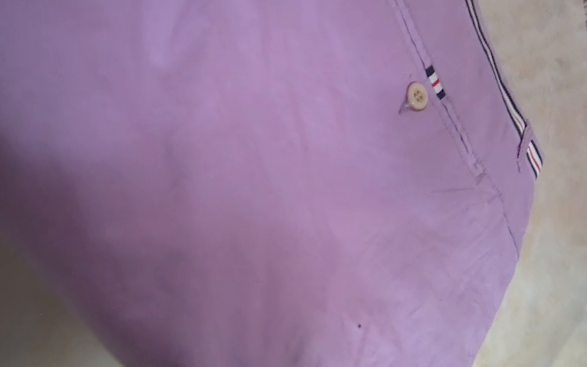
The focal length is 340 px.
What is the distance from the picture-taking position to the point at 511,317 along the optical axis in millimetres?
275

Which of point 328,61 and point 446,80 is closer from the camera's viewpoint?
point 328,61

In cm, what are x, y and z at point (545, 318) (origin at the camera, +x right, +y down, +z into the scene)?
(23.7, 12.0, 31.4)

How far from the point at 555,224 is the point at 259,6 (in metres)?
0.363

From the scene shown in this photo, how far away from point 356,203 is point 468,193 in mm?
99

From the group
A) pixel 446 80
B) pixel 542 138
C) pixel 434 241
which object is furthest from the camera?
pixel 542 138

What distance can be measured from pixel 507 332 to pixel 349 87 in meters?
0.237

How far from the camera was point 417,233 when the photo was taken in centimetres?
19.2

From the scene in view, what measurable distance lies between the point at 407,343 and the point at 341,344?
48 millimetres

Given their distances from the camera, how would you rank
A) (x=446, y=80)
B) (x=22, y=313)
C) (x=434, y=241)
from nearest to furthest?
1. (x=22, y=313)
2. (x=434, y=241)
3. (x=446, y=80)

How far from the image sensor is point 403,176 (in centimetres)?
19.1

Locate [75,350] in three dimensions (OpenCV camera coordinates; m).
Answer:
(-0.076, 0.054, 0.112)

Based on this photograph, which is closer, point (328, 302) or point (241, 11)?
point (241, 11)

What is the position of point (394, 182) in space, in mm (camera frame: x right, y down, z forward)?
(55, 0, 186)

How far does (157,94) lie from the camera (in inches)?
4.41

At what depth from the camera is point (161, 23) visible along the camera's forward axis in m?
0.113

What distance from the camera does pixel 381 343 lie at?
17.2 cm

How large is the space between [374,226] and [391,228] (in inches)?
0.50

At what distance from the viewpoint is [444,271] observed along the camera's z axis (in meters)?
0.204

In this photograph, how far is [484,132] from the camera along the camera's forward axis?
0.805 feet

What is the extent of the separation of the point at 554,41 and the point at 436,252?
0.336m

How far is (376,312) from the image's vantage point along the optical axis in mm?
172

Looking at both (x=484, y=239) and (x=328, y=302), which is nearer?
(x=328, y=302)
